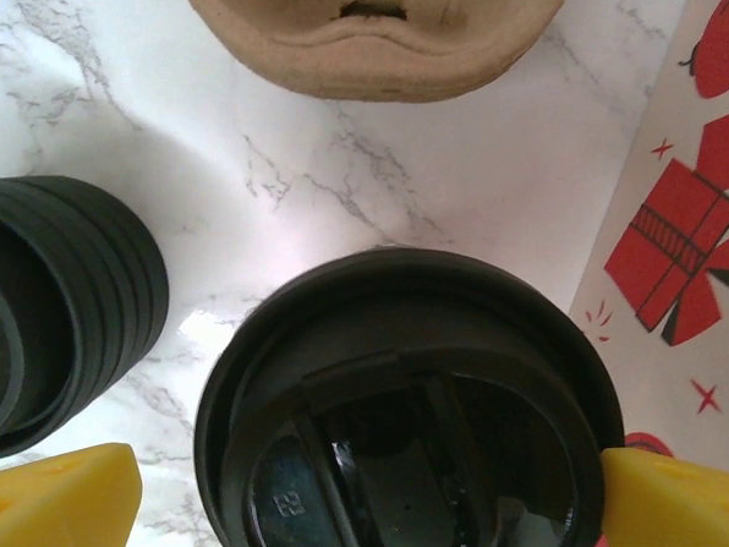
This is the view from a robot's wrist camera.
<question>What's the camera's distance to pixel [557, 105]? No need to be exact. Spell it out.</question>
<answer>One hundred eighty-seven millimetres</answer>
<question>Tell me the distance from the viewpoint to the takeout coffee seen at [400, 390]. No need to be exact. Spell it out.</question>
<answer>Seventy-eight millimetres</answer>
<question>Is the camera closer to pixel [432, 524] than to pixel [599, 171]? Reply YES or NO.</question>
<answer>YES</answer>
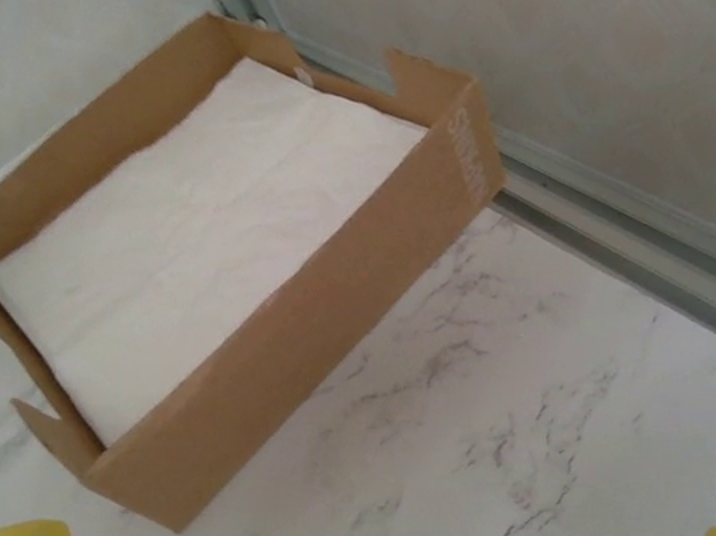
<question>What's the camera's distance to pixel [2, 292]? No need to be exact. Spell it out.</question>
<answer>Three hundred thirty-eight millimetres</answer>
<question>Tell me the distance from the viewpoint to the cardboard box seen at [303, 309]. No need to be exact. Spell it out.</question>
<answer>Two hundred twenty-eight millimetres</answer>
<question>Is the camera closer to pixel [633, 253] than to pixel [98, 306]? Reply YES or NO.</question>
<answer>YES</answer>
